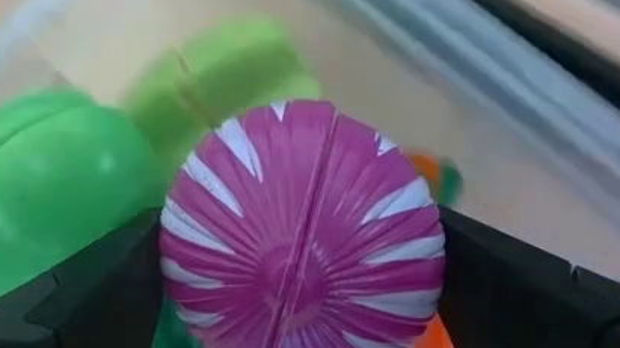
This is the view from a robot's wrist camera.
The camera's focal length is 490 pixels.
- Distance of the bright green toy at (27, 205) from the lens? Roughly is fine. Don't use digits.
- ten centimetres
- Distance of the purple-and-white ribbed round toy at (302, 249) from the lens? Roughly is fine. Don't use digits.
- nine centimetres
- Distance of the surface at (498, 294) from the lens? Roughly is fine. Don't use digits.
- eight centimetres
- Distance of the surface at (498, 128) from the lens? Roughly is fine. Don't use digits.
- seventeen centimetres
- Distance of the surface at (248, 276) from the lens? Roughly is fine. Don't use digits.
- nine centimetres
